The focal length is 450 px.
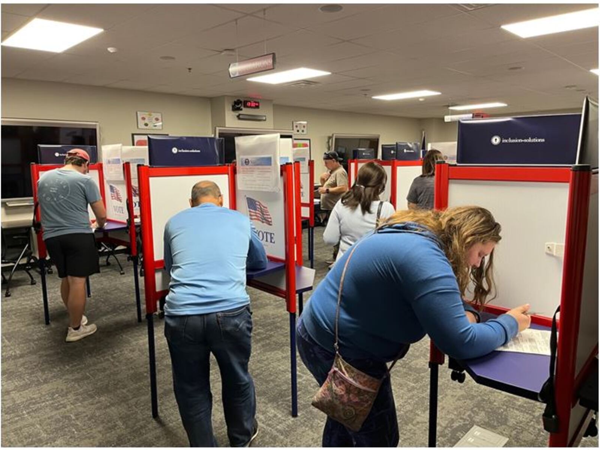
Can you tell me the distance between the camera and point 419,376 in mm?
2778

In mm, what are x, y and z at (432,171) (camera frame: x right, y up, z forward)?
(1181, 479, 4036)

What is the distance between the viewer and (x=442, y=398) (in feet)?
8.24

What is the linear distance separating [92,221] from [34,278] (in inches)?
72.5

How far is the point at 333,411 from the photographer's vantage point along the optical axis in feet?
4.42

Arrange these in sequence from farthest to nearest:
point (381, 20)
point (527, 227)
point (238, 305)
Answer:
point (381, 20) → point (238, 305) → point (527, 227)

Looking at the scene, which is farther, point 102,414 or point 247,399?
point 102,414

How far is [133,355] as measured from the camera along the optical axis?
314cm

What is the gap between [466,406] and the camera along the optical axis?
2.43m

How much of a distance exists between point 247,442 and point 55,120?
5.56 m

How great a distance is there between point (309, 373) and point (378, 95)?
19.8 ft

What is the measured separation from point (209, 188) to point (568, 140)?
1.46 meters

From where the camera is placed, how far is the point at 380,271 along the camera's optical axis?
3.89ft

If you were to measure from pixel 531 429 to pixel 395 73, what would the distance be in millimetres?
4698

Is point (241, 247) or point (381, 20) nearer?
point (241, 247)

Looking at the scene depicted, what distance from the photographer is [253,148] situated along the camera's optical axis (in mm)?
2478

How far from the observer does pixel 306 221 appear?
582 centimetres

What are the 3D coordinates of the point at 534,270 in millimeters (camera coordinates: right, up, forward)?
(808, -156, 1563)

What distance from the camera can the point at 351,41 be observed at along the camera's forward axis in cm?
425

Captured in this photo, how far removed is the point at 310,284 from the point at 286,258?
0.19m

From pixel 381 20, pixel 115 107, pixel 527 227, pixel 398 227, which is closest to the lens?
pixel 398 227

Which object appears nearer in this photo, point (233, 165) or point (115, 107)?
point (233, 165)

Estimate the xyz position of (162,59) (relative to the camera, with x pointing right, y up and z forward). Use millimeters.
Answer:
(-1463, 1765, 4831)
